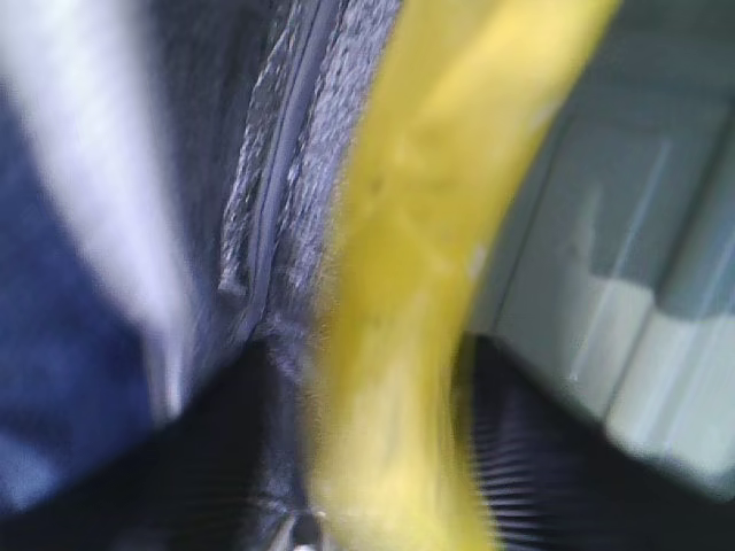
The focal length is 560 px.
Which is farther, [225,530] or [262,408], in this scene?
[262,408]

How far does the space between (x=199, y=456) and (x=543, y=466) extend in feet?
0.148

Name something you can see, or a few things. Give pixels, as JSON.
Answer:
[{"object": "flat clear lunch box", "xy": [609, 310]}, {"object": "long curved yellow banana", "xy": [425, 276]}]

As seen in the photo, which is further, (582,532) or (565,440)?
(565,440)

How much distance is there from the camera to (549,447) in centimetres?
7.7

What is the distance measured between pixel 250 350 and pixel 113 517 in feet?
0.159

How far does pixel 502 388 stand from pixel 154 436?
0.178ft

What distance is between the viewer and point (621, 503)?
6.4 cm

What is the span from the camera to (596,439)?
8.0cm

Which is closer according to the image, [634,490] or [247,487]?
[634,490]

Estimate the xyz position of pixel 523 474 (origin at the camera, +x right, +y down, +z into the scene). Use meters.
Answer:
(0.021, 0.030, 0.077)

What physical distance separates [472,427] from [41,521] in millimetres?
71

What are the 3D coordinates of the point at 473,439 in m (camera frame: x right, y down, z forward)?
(0.019, 0.035, 0.106)

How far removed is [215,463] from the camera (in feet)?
0.248

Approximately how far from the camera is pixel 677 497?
65 mm

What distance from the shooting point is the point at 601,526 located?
58 mm

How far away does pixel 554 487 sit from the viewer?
0.068 meters

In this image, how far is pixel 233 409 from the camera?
0.287 ft
